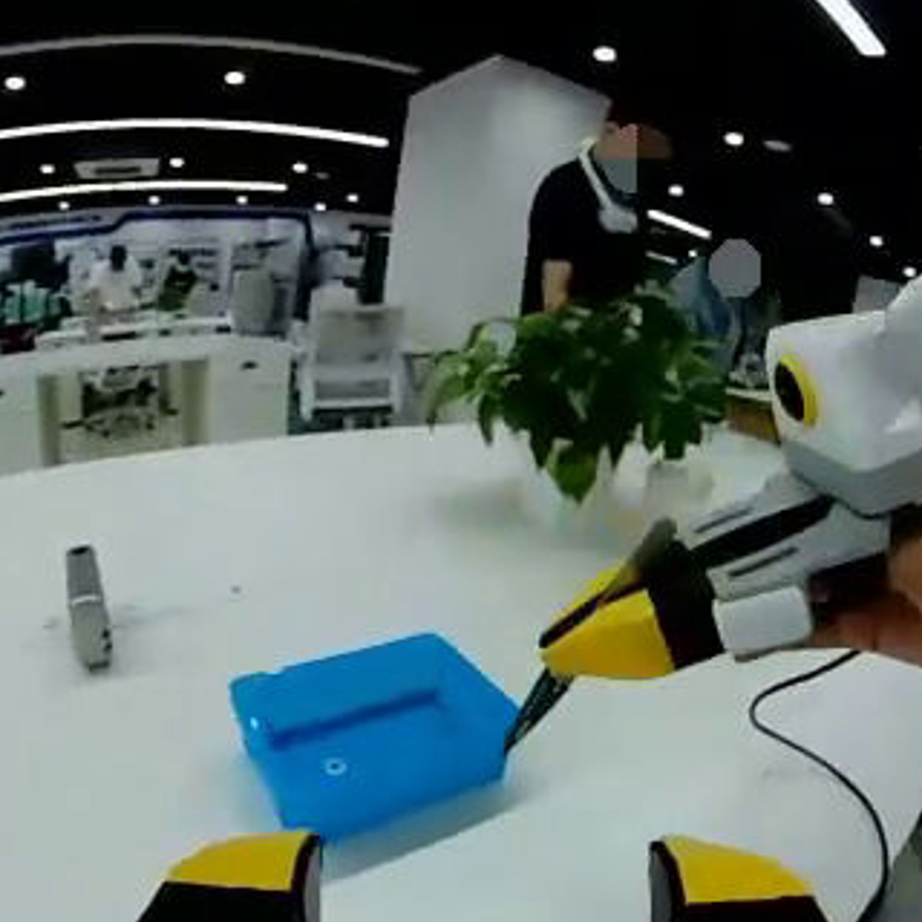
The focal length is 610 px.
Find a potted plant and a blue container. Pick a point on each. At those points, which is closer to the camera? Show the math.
Potted plant: pixel (589, 384), depth ~ 68.0 cm
Blue container: pixel (358, 739), depth ~ 41.4 cm
Comparison: 41.4 < 68.0
Closer to the camera: blue container
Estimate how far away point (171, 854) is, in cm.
29.2
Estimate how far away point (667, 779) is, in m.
0.410
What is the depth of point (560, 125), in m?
2.784
